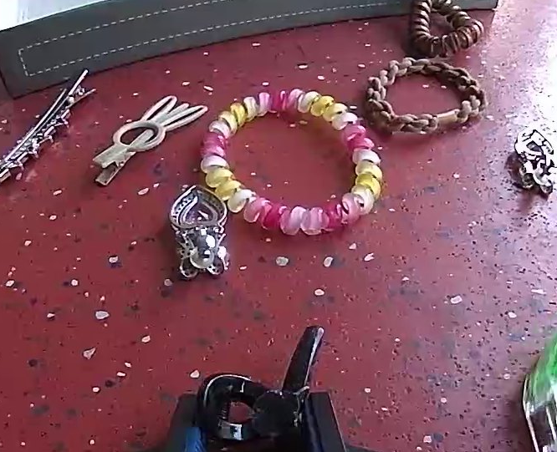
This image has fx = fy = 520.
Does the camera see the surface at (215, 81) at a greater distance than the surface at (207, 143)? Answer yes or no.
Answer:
Yes
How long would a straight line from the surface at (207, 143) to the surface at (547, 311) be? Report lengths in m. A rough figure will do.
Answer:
I'd say 0.13 m.
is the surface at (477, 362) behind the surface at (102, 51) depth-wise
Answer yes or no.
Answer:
No
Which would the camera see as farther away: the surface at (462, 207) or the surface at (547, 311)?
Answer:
That's the surface at (462, 207).
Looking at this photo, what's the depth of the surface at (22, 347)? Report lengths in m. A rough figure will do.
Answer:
Roughly 0.14 m from the viewpoint.
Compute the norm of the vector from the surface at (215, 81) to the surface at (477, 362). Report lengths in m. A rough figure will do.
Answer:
0.16 m
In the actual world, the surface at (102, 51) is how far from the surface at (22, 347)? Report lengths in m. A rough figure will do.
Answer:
Estimated: 0.14 m.
